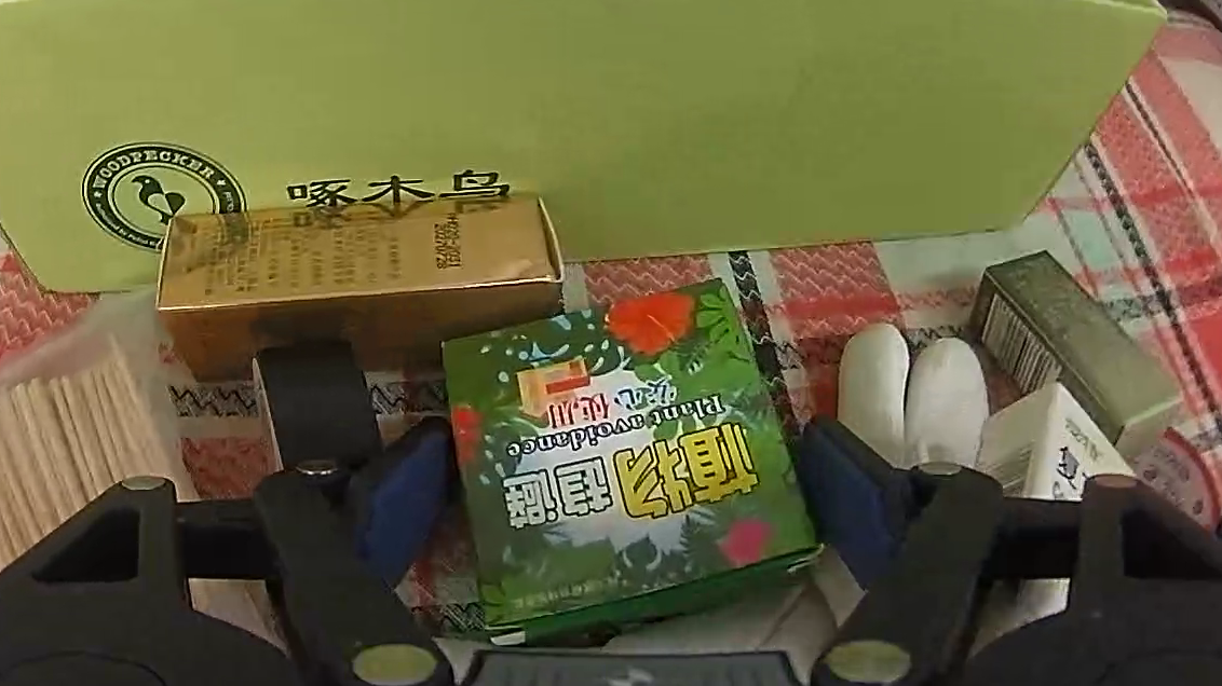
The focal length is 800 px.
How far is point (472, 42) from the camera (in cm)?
13.0
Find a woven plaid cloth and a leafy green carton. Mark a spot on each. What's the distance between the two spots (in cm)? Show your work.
Woven plaid cloth: at (1158, 219), depth ≈ 24.9 cm
Leafy green carton: at (625, 457), depth ≈ 13.0 cm
Gap across the image ≈ 20.0 cm
Depth gap = 24.9 − 13.0 = 11.9 cm
Total distance = √(gap across the image² + depth gap²) = √(20.0² + 11.9²) = 23.3 cm
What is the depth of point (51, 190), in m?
0.13
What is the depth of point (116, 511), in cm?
7.8
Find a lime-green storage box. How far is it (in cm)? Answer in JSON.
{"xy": [679, 101], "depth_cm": 15.3}
